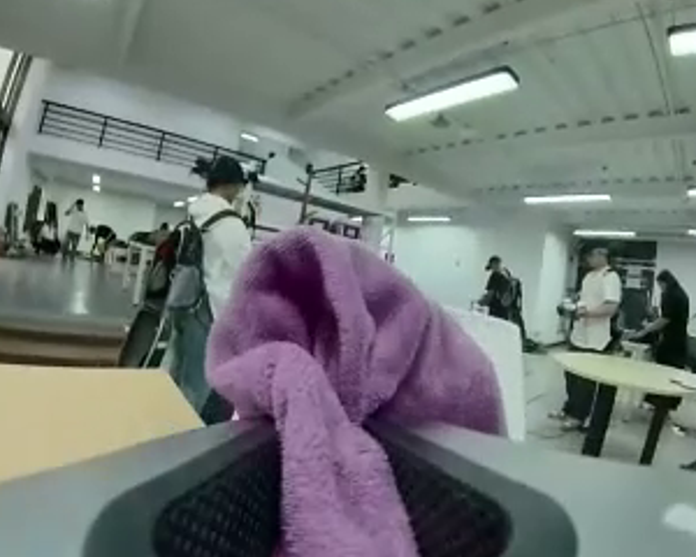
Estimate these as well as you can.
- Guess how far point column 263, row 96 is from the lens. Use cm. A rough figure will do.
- I'd say 348 cm.
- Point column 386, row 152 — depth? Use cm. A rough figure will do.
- Around 450 cm.
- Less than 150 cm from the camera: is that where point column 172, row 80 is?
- no
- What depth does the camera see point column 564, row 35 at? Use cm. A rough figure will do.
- Roughly 186 cm.
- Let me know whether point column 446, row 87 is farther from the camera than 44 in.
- yes
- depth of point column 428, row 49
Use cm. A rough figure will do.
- Around 224 cm.
